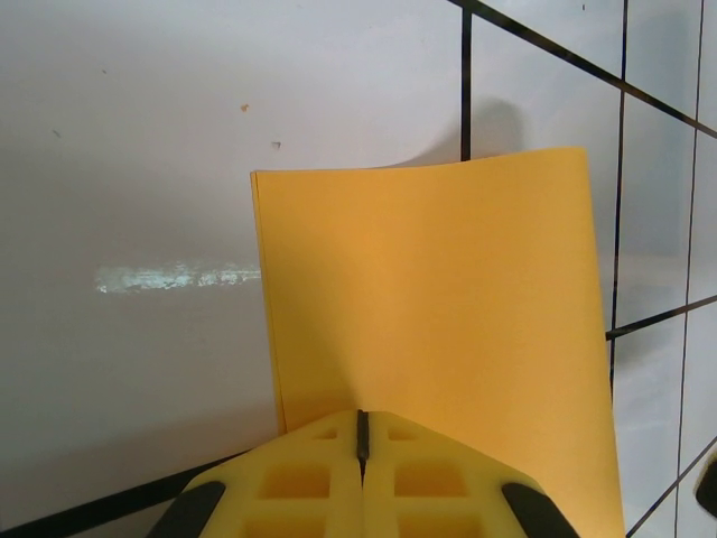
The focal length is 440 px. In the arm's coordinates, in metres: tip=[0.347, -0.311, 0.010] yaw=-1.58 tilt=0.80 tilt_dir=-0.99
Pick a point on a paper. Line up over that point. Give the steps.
Paper: pixel (437, 315)
Where the gripper would land: (353, 428)
Error right in the image ~ 0.022 m
Error up in the image ~ 0.022 m
Image right, in the arm's axes = (cos(yaw), sin(yaw)) = (cos(-1.58), sin(-1.58)) = (-0.009, -1.000)
Image up, in the arm's axes = (-sin(yaw), cos(yaw)) = (1.000, -0.009)
Move = error right * image right + error up * image up = 0.022 * (-0.009, -1.000) + 0.022 * (1.000, -0.009) = (0.022, -0.022) m
Target = tip + move = (0.347, -0.311) + (0.022, -0.022) = (0.369, -0.333) m
Length of the move = sqrt(0.022**2 + (-0.022)**2) = 0.031 m
Lined up before moving (within 0.02 m)? 0.031 >= 0.02, so no
